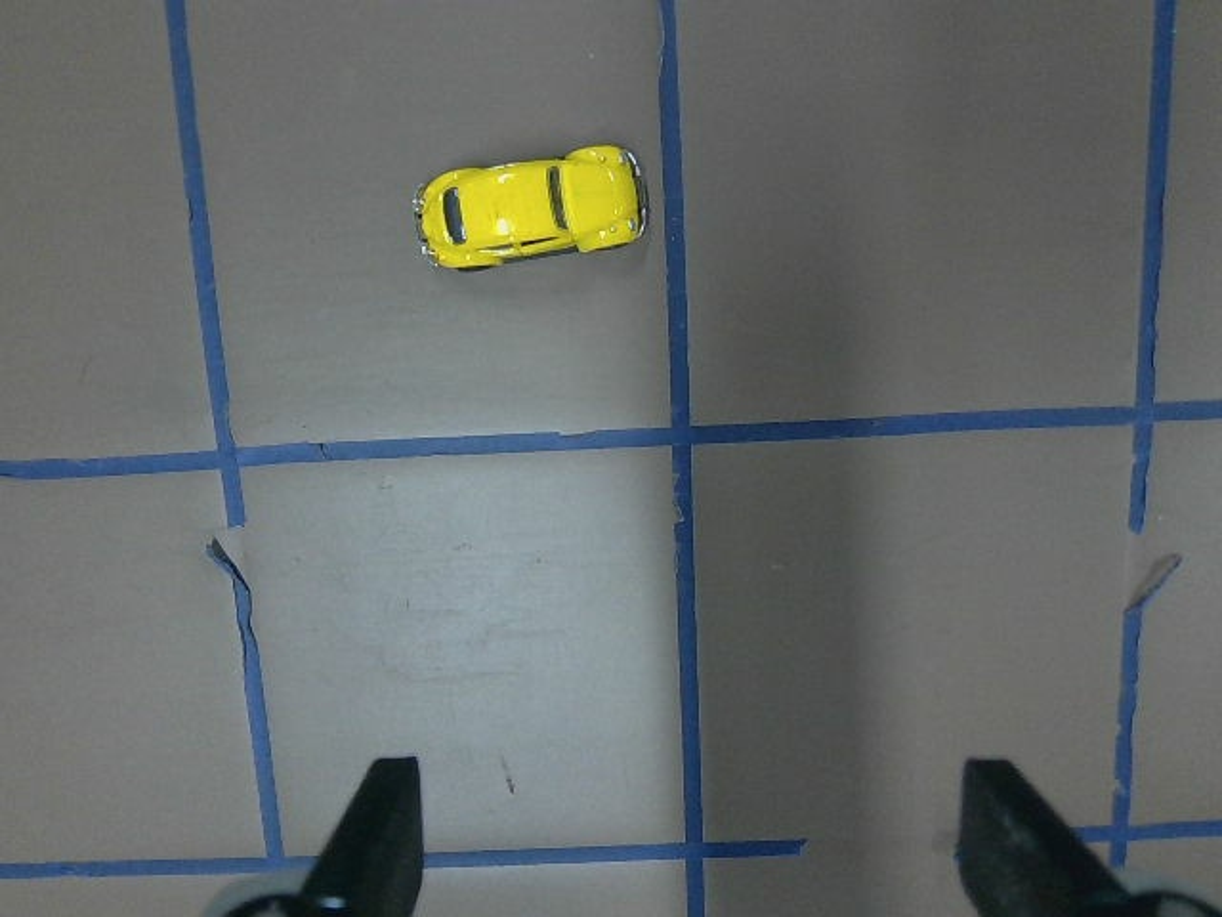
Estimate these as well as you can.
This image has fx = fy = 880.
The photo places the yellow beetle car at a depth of 0.419 m.
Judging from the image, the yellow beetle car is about 0.113 m long.
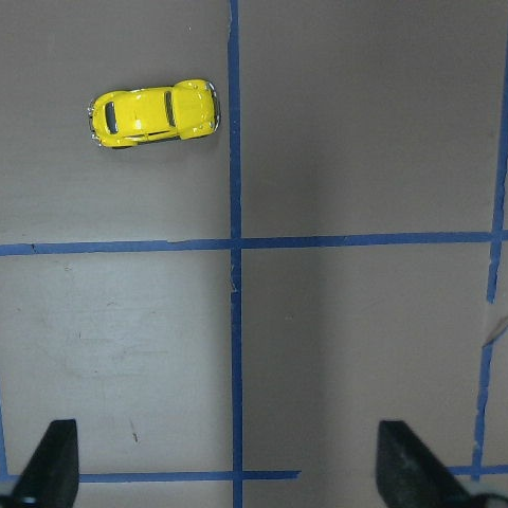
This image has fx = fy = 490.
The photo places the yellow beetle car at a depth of 0.412 m.
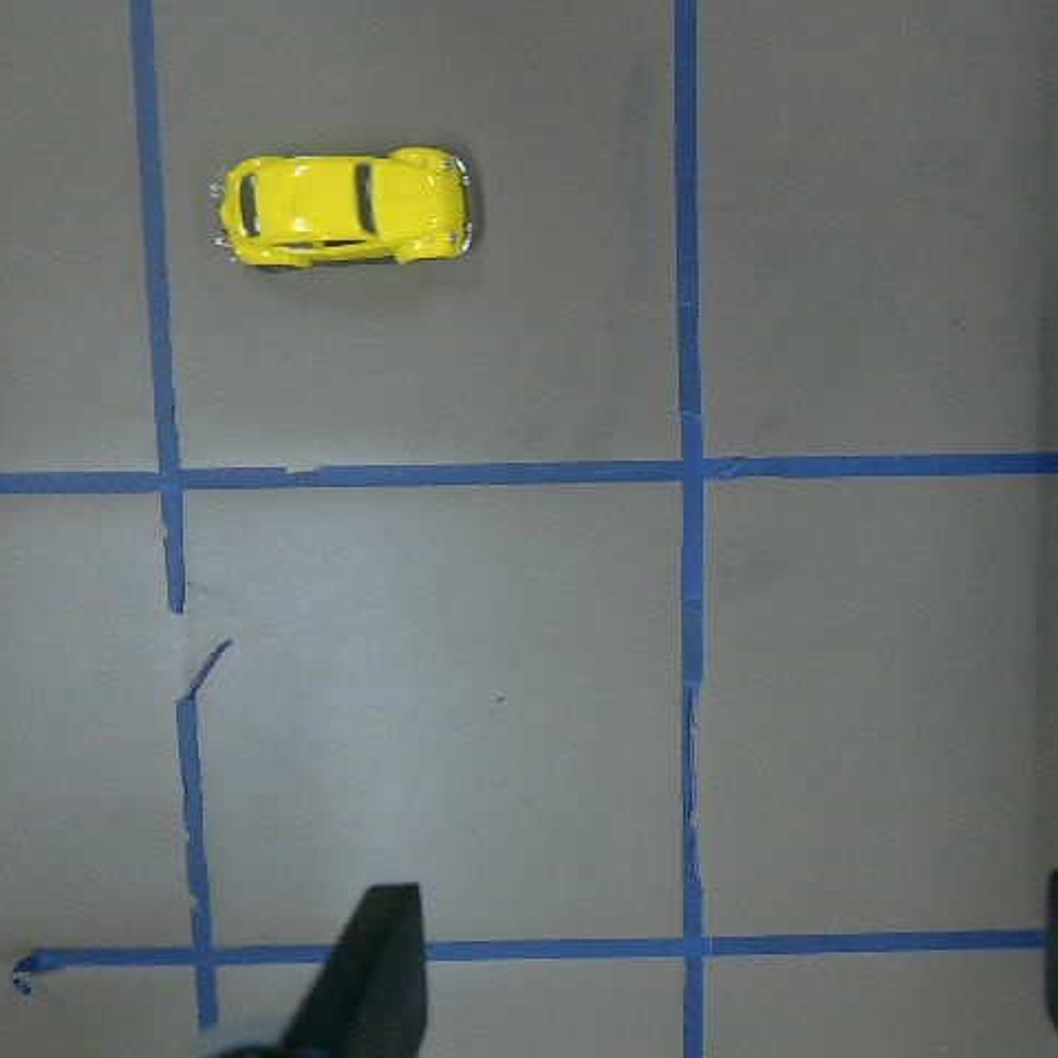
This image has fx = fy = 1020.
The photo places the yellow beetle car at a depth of 0.435 m.
